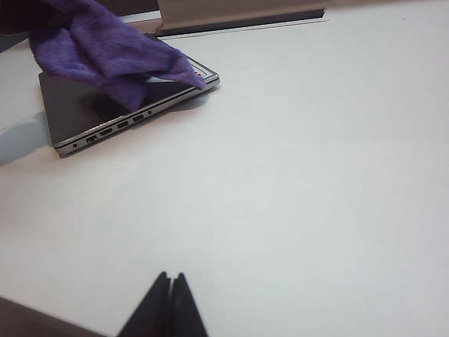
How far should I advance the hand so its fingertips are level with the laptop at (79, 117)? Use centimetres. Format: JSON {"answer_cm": 35.4}
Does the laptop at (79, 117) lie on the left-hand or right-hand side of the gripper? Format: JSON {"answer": "left"}
